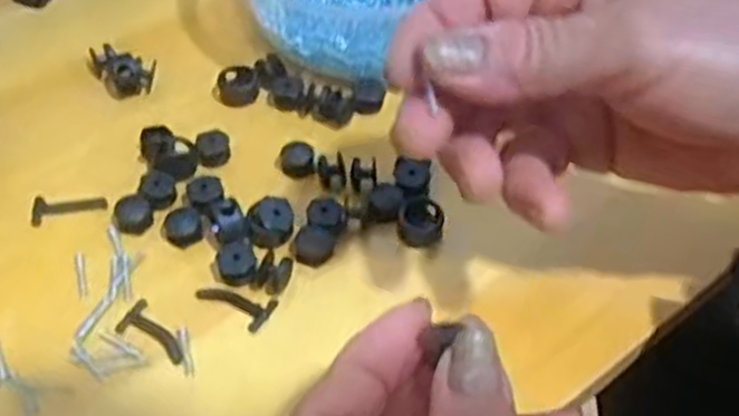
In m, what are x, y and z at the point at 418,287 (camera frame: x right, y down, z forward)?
(0.017, 0.028, 0.308)

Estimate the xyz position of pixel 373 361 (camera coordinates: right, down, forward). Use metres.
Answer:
(0.001, 0.039, 0.220)

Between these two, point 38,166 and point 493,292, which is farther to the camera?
point 38,166

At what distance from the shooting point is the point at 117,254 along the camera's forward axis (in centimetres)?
31.1

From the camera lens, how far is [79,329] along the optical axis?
291 millimetres

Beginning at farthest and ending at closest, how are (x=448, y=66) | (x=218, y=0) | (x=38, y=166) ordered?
(x=218, y=0) → (x=38, y=166) → (x=448, y=66)

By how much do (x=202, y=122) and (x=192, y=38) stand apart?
0.174 ft

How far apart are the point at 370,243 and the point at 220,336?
6.3 centimetres

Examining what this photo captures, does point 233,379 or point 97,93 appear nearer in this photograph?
point 233,379

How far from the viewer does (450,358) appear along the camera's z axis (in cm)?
21.4

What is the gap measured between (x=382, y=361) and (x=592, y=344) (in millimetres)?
105

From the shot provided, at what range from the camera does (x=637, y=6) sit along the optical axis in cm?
21.9

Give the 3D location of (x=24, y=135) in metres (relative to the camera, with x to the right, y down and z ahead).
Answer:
(-0.141, -0.030, 0.354)

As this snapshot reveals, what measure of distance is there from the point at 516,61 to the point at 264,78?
0.164 metres

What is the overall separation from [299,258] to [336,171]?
0.041m

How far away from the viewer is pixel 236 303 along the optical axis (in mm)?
300

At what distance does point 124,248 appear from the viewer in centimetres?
31.7

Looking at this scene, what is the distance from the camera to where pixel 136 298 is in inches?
11.79

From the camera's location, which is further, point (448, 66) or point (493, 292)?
point (493, 292)

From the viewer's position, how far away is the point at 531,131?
26.7cm

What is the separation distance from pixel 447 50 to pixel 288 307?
11.4cm

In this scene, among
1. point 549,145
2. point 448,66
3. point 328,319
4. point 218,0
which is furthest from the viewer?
point 218,0

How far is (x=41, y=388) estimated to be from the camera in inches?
10.98
